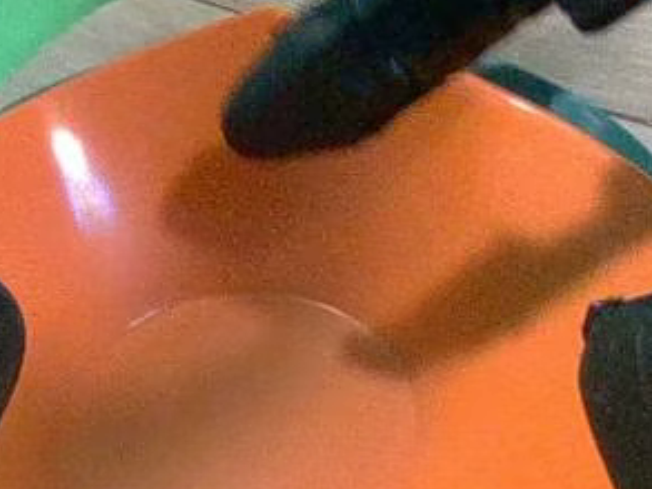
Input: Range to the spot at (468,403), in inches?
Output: I'd say 8.4 in.
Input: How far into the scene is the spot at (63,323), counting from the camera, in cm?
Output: Close to 23.9 cm.
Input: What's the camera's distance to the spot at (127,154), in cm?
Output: The depth is 24.6 cm.
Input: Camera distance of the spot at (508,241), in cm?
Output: Around 21.6 cm.
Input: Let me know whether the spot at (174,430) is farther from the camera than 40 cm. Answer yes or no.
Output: No
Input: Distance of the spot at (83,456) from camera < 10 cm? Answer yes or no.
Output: No
